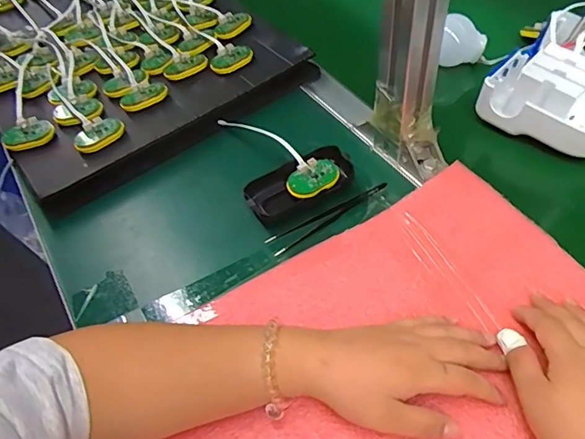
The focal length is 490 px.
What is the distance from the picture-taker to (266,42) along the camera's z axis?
639 mm

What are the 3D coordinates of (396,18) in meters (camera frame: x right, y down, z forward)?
(0.089, -0.172, 0.417)

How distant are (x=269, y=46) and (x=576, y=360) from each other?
19.50 inches

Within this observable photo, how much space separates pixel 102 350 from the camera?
0.346 meters

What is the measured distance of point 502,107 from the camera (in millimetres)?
547

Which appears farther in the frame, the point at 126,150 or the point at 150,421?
the point at 126,150

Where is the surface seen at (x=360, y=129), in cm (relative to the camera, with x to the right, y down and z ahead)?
(7.7, -10.1, 55.4)

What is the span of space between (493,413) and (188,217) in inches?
12.56

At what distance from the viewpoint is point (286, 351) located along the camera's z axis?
33.1cm

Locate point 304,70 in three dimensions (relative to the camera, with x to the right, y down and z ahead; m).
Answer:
(0.015, -0.189, 0.619)

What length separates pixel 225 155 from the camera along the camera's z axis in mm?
540

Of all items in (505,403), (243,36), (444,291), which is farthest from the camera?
(243,36)

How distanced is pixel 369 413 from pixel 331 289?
12.1 cm

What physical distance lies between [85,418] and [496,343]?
29.8 cm

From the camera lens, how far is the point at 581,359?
32.4 centimetres

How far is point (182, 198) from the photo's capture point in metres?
0.511

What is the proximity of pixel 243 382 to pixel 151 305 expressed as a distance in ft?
0.498

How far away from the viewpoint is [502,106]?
547 millimetres

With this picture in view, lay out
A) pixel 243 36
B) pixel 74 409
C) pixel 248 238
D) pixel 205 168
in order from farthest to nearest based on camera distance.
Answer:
1. pixel 243 36
2. pixel 205 168
3. pixel 248 238
4. pixel 74 409

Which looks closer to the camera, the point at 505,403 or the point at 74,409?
the point at 74,409

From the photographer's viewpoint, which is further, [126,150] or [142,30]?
[142,30]

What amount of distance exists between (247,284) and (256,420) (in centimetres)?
11.9

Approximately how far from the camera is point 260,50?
635 millimetres
